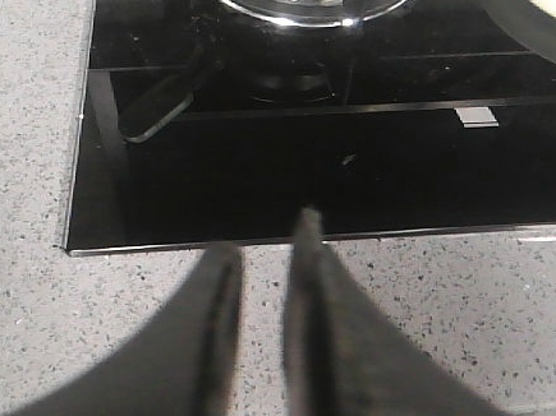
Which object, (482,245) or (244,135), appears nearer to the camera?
(482,245)

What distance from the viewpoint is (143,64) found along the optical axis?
1.240 feet

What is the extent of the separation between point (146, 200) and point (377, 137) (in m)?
0.134

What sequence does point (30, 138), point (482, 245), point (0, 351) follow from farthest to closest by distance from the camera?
point (30, 138) → point (482, 245) → point (0, 351)

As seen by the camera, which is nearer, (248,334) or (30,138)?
(248,334)

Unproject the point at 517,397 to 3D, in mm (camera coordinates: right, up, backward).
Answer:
(104, -82, -287)

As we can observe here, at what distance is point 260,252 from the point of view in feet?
1.040

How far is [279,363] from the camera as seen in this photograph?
11.44 inches

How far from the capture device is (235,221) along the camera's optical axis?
32.3 centimetres

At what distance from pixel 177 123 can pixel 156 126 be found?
0.012 metres

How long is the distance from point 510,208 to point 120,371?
297 mm

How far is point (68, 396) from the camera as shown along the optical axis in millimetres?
66

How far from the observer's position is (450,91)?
37.7cm

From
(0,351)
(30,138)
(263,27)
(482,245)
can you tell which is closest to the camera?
(0,351)

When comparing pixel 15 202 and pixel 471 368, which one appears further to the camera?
pixel 15 202

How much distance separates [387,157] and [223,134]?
0.306 feet

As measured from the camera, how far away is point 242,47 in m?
0.389

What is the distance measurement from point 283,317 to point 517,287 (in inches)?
4.58

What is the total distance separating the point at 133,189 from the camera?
33.1 cm

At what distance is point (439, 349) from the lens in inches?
11.69

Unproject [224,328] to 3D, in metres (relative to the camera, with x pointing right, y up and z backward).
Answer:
(-0.008, -0.018, -0.095)

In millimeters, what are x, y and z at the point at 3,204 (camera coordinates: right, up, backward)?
(-142, 2, -327)
